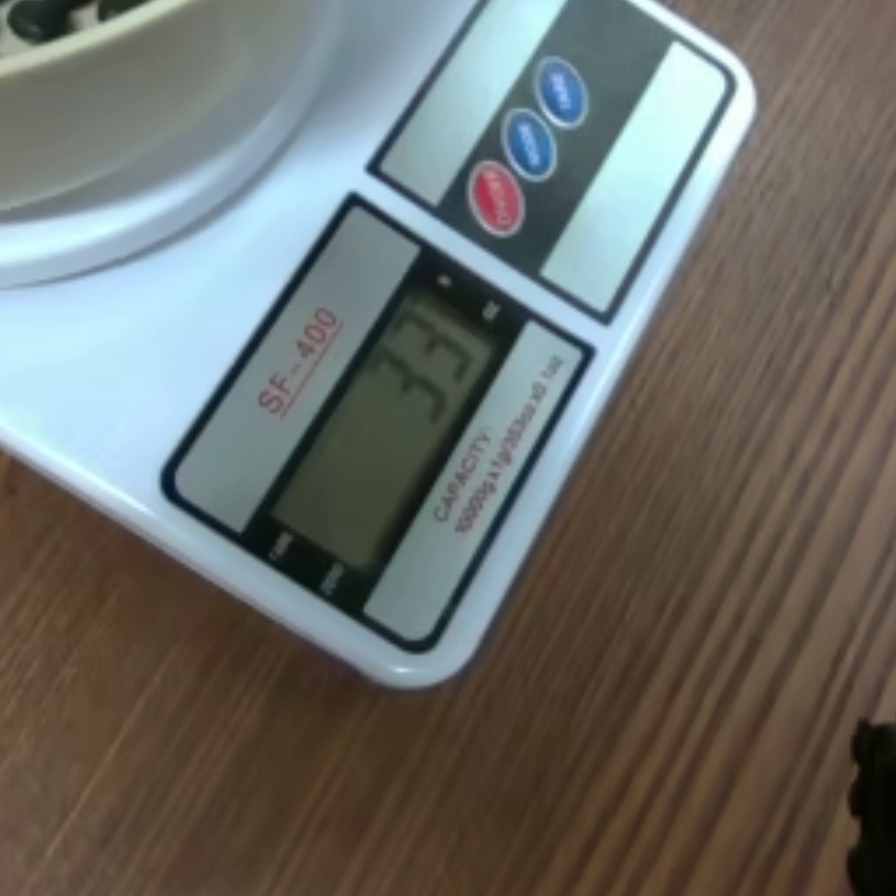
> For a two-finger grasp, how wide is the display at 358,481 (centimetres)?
I'd say 2.0 centimetres.
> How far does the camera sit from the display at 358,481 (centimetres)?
Looks like 20.3 centimetres.
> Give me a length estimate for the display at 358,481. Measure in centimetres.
Maybe 5.1 centimetres.
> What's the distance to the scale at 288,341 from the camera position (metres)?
Somewhere near 0.207 metres.
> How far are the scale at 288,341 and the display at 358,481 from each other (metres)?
I'd say 0.028 metres.
